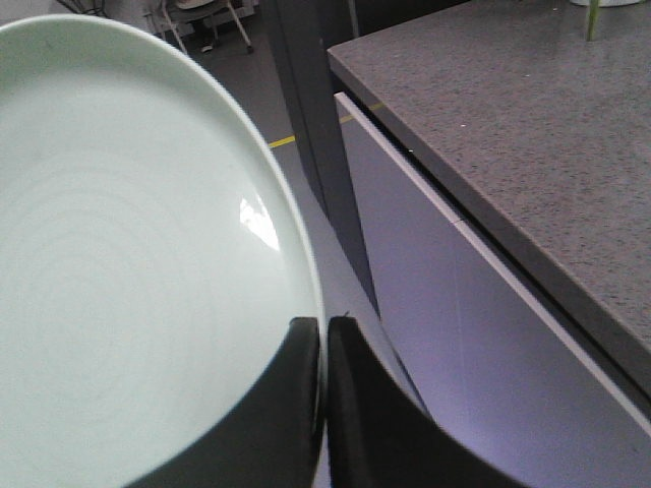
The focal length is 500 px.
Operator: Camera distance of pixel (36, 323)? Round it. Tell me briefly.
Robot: Estimated at 16 cm.
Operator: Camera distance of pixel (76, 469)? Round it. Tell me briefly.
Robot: Estimated at 15 cm.
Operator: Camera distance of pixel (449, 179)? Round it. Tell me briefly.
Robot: Estimated at 54 cm.
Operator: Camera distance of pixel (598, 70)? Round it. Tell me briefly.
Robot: Estimated at 62 cm.
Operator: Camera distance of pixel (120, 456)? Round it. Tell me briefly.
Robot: Estimated at 14 cm.
